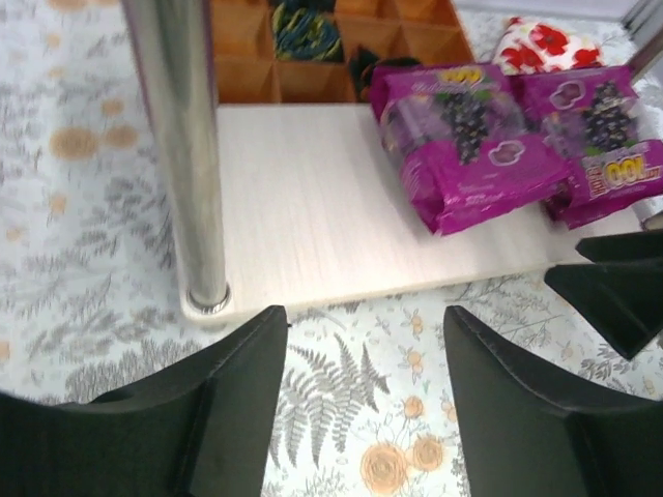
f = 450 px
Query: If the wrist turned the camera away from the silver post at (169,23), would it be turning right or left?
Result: Right
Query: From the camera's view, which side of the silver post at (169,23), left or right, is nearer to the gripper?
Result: Right
